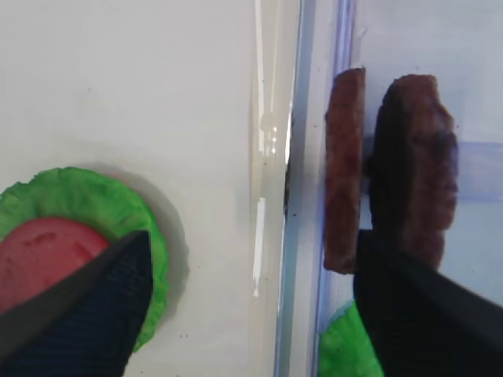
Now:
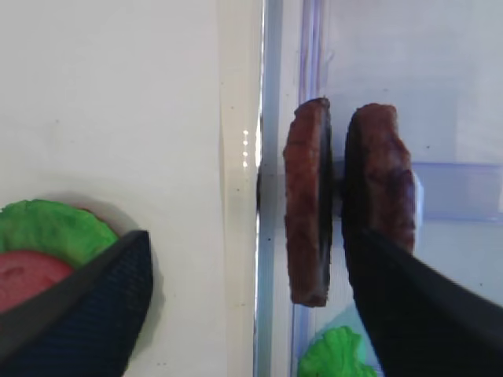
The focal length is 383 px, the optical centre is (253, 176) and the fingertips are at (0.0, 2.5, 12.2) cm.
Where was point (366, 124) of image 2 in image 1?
[407, 92]
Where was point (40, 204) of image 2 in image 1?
[72, 172]
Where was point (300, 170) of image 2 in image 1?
[343, 131]
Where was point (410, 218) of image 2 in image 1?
[453, 181]
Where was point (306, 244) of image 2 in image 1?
[347, 206]
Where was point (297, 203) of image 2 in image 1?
[339, 165]
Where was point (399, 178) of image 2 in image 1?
[444, 140]
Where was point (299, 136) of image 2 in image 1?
[342, 99]
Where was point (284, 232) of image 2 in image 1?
[318, 201]
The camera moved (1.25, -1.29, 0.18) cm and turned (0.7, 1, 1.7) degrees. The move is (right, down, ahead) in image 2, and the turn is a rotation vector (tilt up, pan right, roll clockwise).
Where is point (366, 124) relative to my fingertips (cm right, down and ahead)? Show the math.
Match in image 1: (407, 92)
Lens distortion: small
Corrected for the turn = (407, 92) rotated by (-0.7, -1, -1.7) degrees = (396, 93)
Shift in y = 93 - 124 = -31 px
Pixels from centre = 93 - 176 = -83 px
Depth = (focal length * move down - pixels from centre * move ahead) / shift = (383 * (-1.29) - (-83) * 0.18) / (-31) = (-494.07 - (-14.94)) / (-31) = -479.13 / (-31) = 15.5 cm
Right of the camera = (x - centre x) * depth / focal length = (366 - 253) * 15.5 / 383 = 4.6 cm
Down from the camera = (y - centre y) * depth / focal length = (124 - 176) * 15.5 / 383 = -2.1 cm
Offset = (right, down, depth) - fingertips = (4.6, -2.1, 15.5) - (0.0, 2.5, 12.2) = (4.6, -4.6, 3.3) cm
Would the fingertips close on that exact spot? no
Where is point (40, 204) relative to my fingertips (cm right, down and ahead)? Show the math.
Match in image 1: (72, 172)
Lens distortion: small
Corrected for the turn = (72, 172) rotated by (-0.7, -1, -1.7) degrees = (64, 182)
Shift in x = 64 - 40 = 24 px
Pixels from centre = 64 - 253 = -189 px
Depth = (focal length * move right - pixels from centre * move ahead) / shift = (383 * 1.25 - (-189) * 0.18) / 24 = (478.75 - (-34.02)) / 24 = 512.77 / 24 = 21.4 cm
Right of the camera = (x - centre x) * depth / focal length = (40 - 253) * 21.4 / 383 = -11.9 cm
Down from the camera = (y - centre y) * depth / focal length = (204 - 176) * 21.4 / 383 = 1.6 cm
Offset = (right, down, depth) - fingertips = (-11.9, 1.6, 21.4) - (0.0, 2.5, 12.2) = (-11.9, -0.9, 9.2) cm
Would the fingertips close on that exact spot? no
